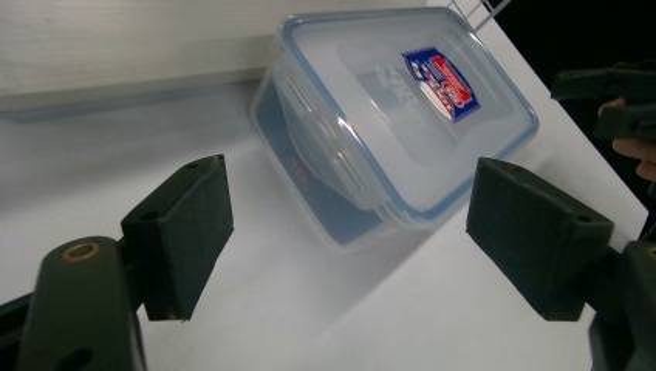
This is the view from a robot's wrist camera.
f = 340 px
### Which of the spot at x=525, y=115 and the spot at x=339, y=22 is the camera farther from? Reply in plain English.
The spot at x=525, y=115 lies farther out.

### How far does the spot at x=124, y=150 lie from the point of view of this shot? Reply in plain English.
Its depth is about 6.4 in.

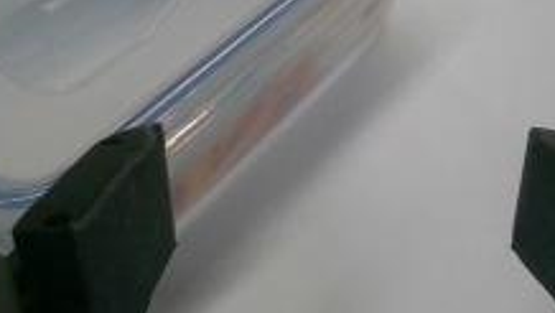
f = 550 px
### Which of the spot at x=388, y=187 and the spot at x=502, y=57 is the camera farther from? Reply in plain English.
The spot at x=502, y=57 lies farther out.

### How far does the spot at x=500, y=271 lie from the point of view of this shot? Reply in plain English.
Its depth is about 7.3 in.

